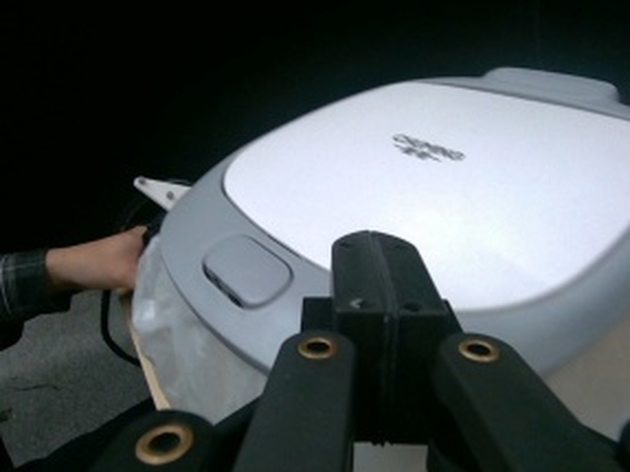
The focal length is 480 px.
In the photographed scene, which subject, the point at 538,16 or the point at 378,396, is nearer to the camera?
the point at 378,396

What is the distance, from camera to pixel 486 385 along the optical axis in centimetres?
6.4

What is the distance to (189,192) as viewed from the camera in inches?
8.71

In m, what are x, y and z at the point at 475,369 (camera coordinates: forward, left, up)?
(0.067, -0.023, -0.019)

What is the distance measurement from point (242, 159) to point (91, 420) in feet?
4.038

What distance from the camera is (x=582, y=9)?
1387 mm

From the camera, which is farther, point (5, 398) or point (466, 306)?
point (5, 398)

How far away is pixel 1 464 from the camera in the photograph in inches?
23.28

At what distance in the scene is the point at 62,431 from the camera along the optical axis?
1.203m

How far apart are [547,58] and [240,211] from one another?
1498 mm

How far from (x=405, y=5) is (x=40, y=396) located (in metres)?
1.340

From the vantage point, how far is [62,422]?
1222 mm

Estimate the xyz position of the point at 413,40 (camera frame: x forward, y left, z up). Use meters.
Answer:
(1.024, -0.214, 0.422)

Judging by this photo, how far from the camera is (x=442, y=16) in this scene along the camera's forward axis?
1062mm

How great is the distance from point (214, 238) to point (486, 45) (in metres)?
1.214

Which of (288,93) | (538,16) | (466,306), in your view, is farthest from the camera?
(538,16)

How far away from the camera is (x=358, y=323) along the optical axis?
3.16 inches

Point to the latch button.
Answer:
[244, 271]
